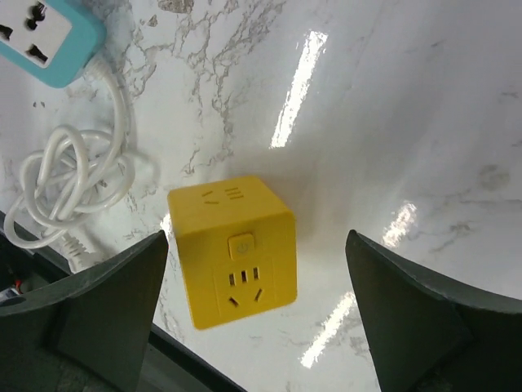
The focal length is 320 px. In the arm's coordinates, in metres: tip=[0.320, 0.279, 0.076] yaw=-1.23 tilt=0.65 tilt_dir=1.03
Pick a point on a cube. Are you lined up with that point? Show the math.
Cube: pixel (237, 249)
Spot straight below the gripper: (262, 233)
Offset right in the picture ≈ -0.010 m
Offset up in the picture ≈ -0.006 m
Picture right, in the arm's axes = (cos(yaw), sin(yaw)) = (cos(-1.23), sin(-1.23)) = (0.334, -0.942)
Picture up, in the arm's axes = (-sin(yaw), cos(yaw)) = (0.942, 0.334)
Move = offset right × picture right + offset up × picture up = -0.010 × (0.334, -0.942) + (-0.006) × (0.942, 0.334) = (-0.009, 0.007) m
New position = tip + move = (0.320, 0.279) + (-0.009, 0.007) = (0.311, 0.286) m
Distance to move = √((-0.009)² + 0.007²) = 0.011 m
Lined up (within 0.02 m)? 0.011 < 0.02, so yes
